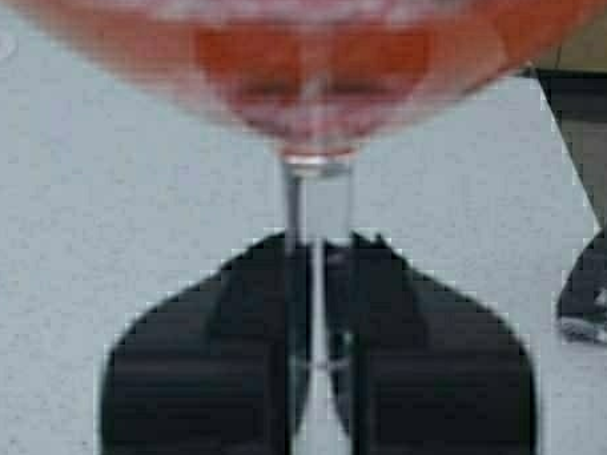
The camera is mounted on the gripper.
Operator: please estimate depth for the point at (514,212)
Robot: 40.6 centimeters
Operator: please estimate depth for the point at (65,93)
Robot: 56.2 centimeters
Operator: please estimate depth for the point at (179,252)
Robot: 37.2 centimeters
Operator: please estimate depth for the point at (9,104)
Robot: 54.4 centimeters
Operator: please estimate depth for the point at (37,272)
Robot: 35.8 centimeters
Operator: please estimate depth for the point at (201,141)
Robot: 48.7 centimeters
